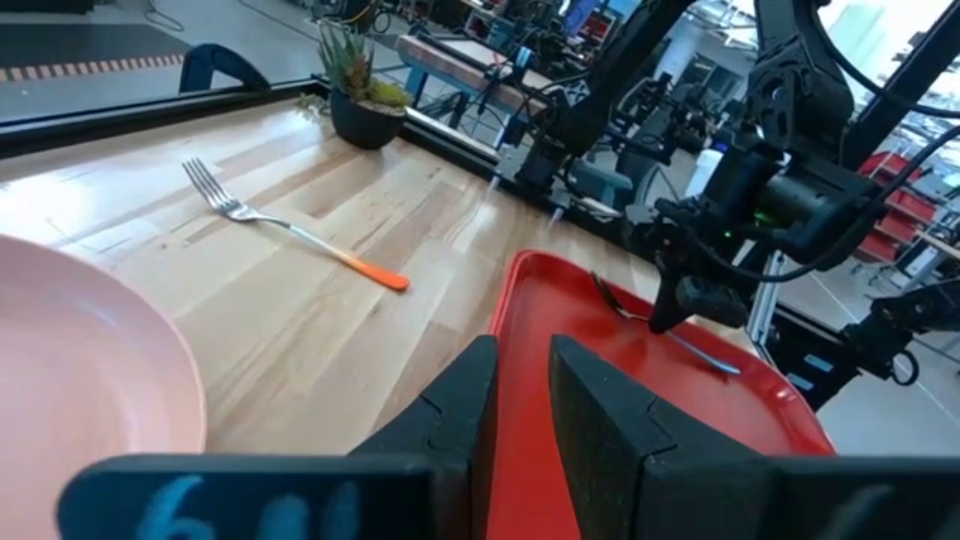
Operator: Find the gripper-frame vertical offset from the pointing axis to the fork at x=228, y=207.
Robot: down by 31 mm
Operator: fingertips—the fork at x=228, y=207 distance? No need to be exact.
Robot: 381 mm
